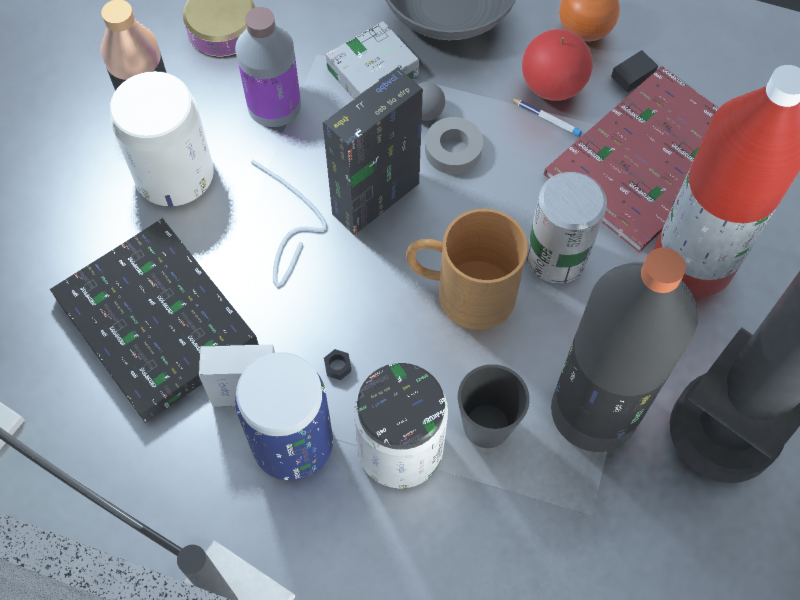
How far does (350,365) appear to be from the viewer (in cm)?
107.7

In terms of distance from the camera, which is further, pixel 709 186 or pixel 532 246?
pixel 532 246

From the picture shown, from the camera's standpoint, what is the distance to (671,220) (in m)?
1.071

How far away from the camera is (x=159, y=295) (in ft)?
3.603

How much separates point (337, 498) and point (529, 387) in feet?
0.731

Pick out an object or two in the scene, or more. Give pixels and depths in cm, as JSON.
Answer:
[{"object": "box", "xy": [151, 317], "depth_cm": 108.7}, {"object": "bottle", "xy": [624, 351], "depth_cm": 84.4}]

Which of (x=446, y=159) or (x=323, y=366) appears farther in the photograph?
(x=446, y=159)

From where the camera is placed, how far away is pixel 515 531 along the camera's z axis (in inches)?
40.11

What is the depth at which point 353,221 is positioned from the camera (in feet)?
3.710

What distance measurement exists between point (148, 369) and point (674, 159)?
24.07 inches

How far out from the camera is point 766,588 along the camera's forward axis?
99.7cm

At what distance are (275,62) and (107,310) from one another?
0.312 m

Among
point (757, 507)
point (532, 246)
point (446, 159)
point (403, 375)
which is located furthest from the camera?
point (446, 159)

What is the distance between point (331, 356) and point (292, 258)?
12.6 centimetres

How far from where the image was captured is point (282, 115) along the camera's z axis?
1.204 metres

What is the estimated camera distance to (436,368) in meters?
1.091

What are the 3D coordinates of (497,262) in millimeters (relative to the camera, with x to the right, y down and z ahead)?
(103, -40, 1130)

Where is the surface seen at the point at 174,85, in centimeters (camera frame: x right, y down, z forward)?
(-22.8, -21.7, 108.2)
